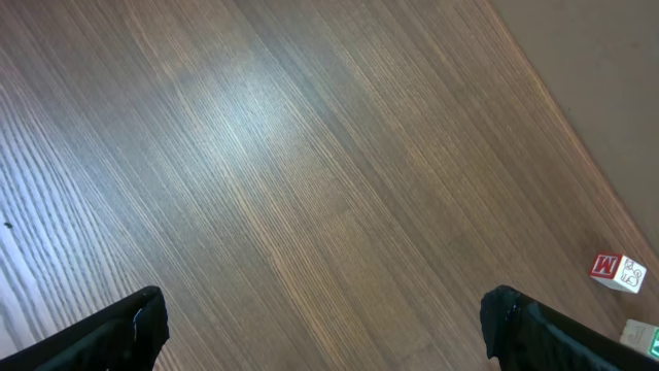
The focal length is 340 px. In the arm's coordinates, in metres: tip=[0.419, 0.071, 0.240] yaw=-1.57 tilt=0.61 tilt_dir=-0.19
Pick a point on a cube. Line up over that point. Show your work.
Cube: at (616, 271)
Spot straight below the gripper: (297, 254)
Error right in the picture ≈ 0.333 m
Error up in the picture ≈ -0.016 m
Picture right, in the arm's axes = (cos(yaw), sin(yaw)) = (cos(-1.57), sin(-1.57)) = (0.001, -1.000)
Picture up, in the arm's axes = (-sin(yaw), cos(yaw)) = (1.000, 0.001)
Move = error right × picture right + error up × picture up = 0.333 × (0.001, -1.000) + (-0.016) × (1.000, 0.001) = (-0.016, -0.333) m
Goal = tip + move = (0.419, 0.071) + (-0.016, -0.333) = (0.403, -0.262) m
Distance to move = √((-0.016)² + (-0.333)²) = 0.333 m
Lined up before the move (within 0.02 m)? 0.333 ≥ 0.02, so no
